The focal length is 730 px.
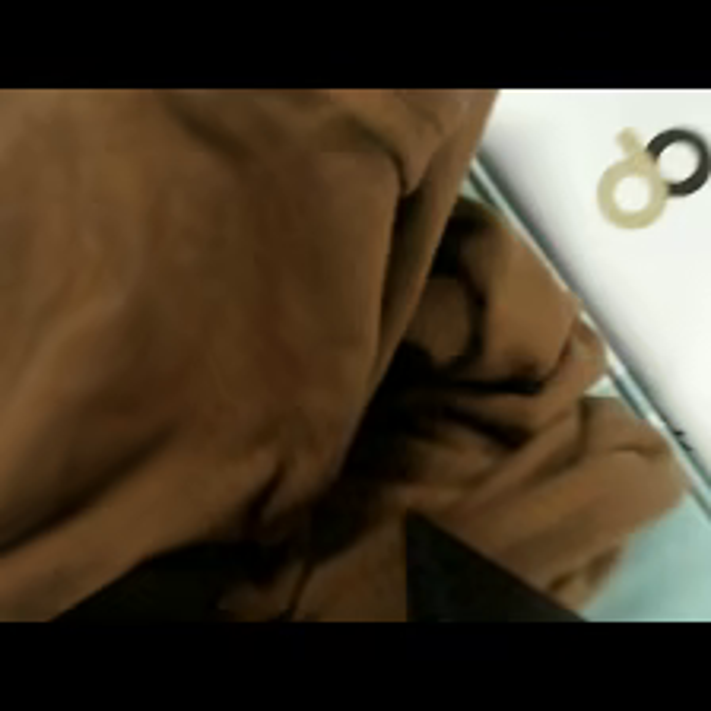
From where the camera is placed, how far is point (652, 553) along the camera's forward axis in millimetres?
248

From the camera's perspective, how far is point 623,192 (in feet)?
0.781

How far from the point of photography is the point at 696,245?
236mm

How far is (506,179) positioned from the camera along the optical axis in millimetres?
241

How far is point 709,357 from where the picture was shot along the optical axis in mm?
239

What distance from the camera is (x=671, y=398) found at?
243mm

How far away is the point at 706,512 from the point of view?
0.803 feet

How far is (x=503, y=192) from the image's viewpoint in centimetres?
24.2

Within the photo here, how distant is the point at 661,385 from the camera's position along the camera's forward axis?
0.798 ft
